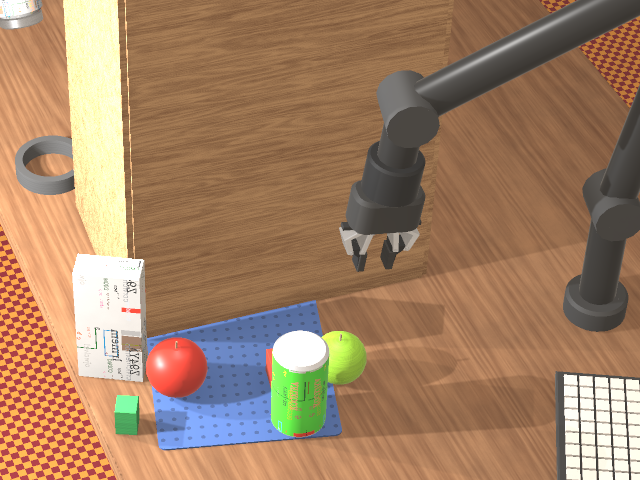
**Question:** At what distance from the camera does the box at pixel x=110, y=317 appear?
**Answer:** I'd estimate 7.8 feet.

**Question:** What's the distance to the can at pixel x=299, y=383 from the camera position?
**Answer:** Approximately 7.6 feet.

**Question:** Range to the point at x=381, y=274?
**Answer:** 8.4 feet.

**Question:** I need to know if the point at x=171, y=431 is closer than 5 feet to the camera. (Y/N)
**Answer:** N.

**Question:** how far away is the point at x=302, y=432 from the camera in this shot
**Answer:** About 7.8 feet from the camera.

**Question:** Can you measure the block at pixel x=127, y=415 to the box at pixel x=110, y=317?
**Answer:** ~0.4 feet

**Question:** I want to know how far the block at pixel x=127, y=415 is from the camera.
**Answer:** Roughly 7.7 feet from the viewpoint.

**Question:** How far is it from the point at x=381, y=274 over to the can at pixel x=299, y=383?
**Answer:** About 1.0 feet apart.

